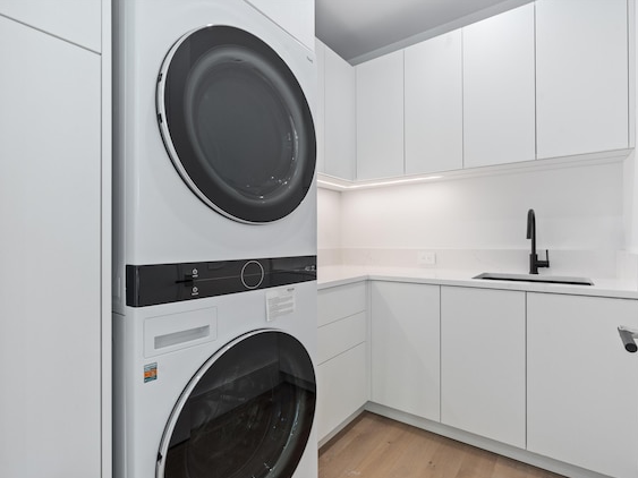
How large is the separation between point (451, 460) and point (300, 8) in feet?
7.00

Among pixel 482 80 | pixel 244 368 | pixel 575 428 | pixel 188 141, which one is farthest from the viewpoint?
pixel 482 80

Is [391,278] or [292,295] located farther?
[391,278]

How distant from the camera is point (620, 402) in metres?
1.37

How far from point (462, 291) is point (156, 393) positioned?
4.87 ft

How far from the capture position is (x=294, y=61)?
1.15 metres

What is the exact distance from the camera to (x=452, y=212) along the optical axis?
235cm

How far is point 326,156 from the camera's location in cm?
216

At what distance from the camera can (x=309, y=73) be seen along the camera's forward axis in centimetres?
122

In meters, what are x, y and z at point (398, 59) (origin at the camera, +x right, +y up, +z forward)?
(0.53, 1.20, 2.23)

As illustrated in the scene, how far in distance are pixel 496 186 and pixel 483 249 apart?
429mm

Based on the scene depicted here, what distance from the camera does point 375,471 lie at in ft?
5.32

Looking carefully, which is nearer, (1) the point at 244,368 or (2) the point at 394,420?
(1) the point at 244,368

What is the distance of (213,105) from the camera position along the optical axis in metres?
0.90

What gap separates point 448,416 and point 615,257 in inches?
50.6

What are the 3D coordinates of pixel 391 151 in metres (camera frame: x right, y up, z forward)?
(0.50, 0.60, 2.28)

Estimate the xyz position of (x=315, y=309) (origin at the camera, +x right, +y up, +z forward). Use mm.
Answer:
(-10, -261, 1249)

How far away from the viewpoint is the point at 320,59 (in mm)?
2080

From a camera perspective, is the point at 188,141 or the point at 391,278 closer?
the point at 188,141

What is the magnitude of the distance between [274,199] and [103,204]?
0.44 meters

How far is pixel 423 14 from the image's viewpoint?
2.23 m

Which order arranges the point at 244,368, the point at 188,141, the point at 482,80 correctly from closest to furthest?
1. the point at 188,141
2. the point at 244,368
3. the point at 482,80

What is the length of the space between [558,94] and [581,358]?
4.26 feet
